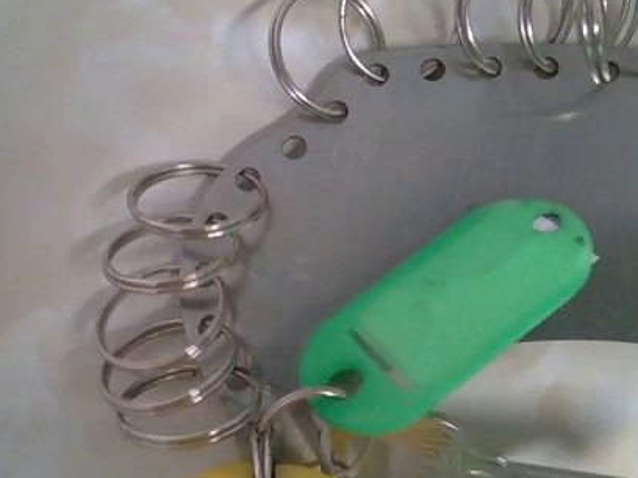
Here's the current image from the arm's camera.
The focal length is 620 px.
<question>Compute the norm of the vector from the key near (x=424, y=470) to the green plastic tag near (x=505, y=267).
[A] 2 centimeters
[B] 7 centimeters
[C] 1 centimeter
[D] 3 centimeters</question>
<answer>D</answer>
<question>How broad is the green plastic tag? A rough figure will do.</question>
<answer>2 centimeters.</answer>
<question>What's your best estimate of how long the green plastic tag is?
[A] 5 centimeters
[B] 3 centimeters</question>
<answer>A</answer>
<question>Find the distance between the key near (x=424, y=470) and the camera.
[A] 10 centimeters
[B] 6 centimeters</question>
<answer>A</answer>
